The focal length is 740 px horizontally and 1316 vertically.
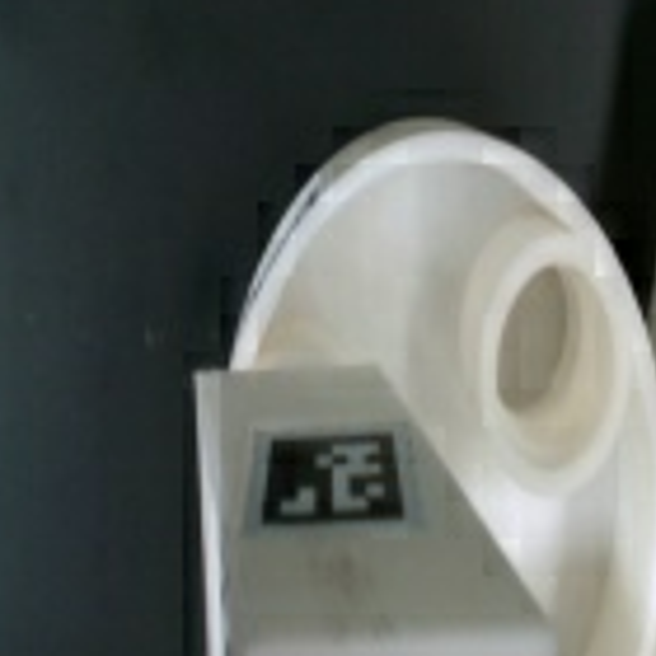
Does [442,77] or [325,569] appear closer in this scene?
[325,569]

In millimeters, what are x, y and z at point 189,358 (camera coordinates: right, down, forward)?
(-34, 4, 185)

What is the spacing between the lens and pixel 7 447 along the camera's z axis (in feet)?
0.60

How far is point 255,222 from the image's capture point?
0.596 feet

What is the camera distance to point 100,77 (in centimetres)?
17.6

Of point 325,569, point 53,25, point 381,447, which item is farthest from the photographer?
point 53,25

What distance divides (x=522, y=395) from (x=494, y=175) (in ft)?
0.12

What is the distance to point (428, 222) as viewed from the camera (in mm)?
174

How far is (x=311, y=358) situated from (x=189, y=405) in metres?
0.03

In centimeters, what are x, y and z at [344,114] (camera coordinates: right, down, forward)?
(0.4, -2.9, 18.0)

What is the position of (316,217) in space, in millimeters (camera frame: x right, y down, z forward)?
(-2, -13, 156)

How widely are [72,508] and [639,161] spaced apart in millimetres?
150

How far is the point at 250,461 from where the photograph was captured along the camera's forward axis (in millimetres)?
116

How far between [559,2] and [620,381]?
5.6cm

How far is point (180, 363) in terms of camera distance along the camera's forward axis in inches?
7.26

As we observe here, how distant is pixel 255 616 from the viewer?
0.09 meters

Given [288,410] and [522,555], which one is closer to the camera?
[288,410]

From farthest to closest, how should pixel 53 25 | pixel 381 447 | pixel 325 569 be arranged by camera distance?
pixel 53 25 > pixel 381 447 > pixel 325 569

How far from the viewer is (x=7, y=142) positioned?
0.18m

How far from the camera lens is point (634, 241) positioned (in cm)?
18.7

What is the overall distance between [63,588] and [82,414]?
2.6 cm

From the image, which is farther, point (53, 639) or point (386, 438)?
point (53, 639)

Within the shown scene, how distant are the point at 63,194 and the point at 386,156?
0.260 feet
